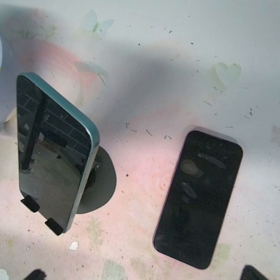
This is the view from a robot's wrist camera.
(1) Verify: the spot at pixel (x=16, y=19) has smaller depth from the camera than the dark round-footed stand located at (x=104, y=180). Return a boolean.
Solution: false
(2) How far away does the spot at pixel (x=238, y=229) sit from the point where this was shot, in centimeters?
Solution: 23.5 centimeters
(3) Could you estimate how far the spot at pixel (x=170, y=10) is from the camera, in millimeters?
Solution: 308 millimeters
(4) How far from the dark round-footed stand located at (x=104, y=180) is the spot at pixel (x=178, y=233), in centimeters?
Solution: 11.0 centimeters
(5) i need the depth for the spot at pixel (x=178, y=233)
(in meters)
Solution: 0.231 meters
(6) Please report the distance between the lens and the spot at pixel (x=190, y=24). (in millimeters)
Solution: 301 millimeters
